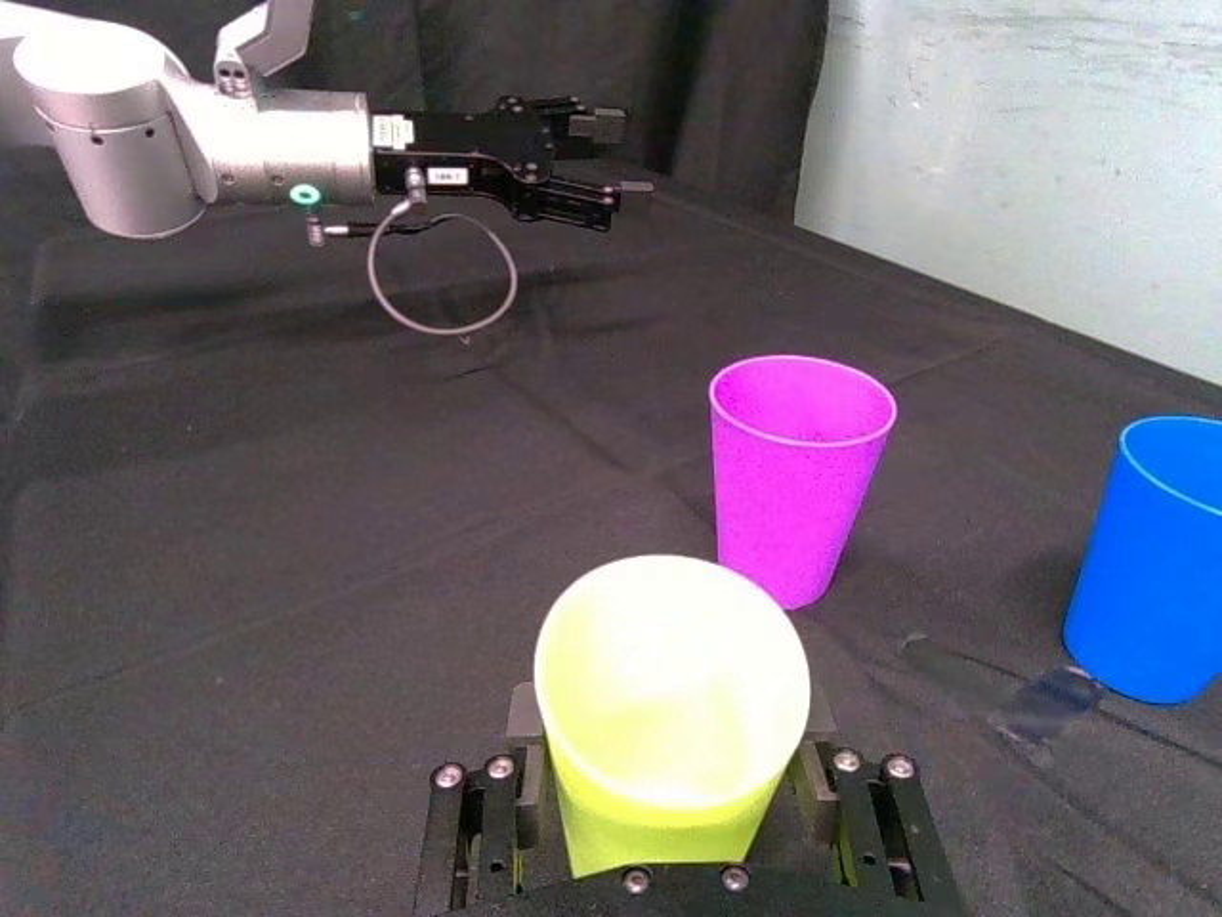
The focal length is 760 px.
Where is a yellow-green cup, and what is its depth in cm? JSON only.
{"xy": [673, 677], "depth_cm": 18.1}
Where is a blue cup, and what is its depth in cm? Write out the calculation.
Location: (1142, 621)
Opposite edges: (1142, 421), (1142, 700)
Apparent span = 700 - 421 = 279 px
Real span: about 9.3 cm
Distance from the camera = focal length * real span / apparent span = 760 * 9.3 / 279 = 25.3 cm
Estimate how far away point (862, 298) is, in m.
0.545
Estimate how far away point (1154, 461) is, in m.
0.255
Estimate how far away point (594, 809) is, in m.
0.150
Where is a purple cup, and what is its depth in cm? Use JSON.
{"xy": [799, 421], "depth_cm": 29.0}
